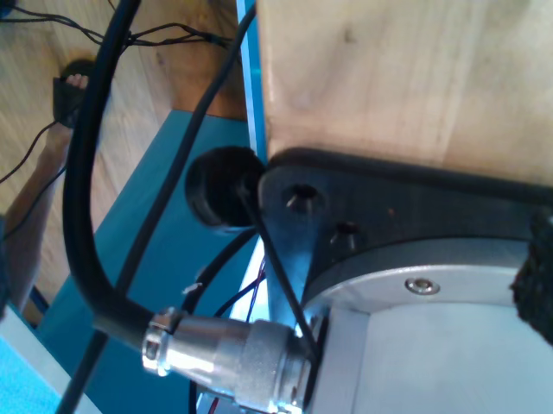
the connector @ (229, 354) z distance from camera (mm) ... 151
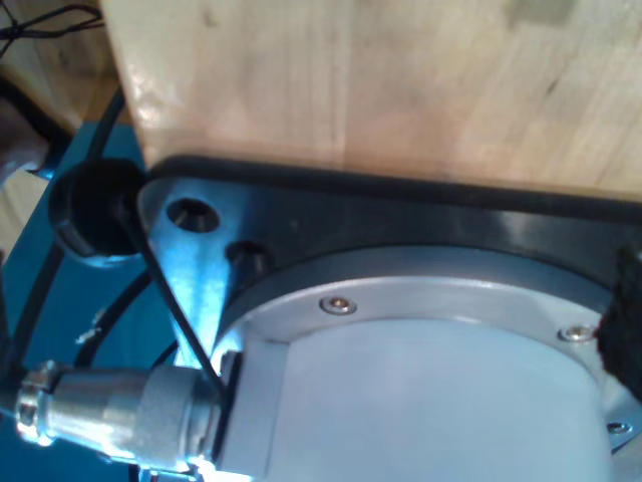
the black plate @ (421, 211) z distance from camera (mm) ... 123
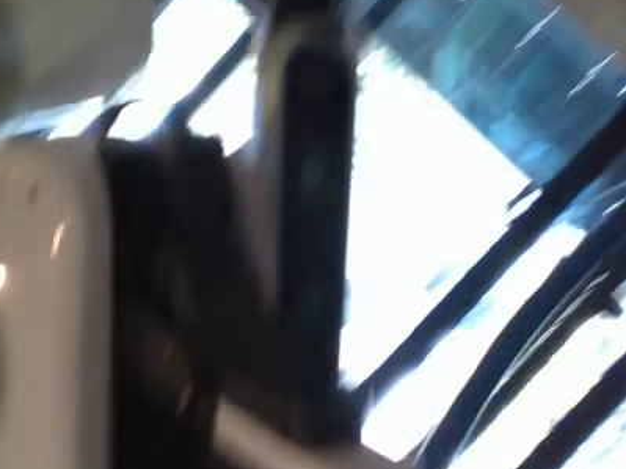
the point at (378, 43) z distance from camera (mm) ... 2650
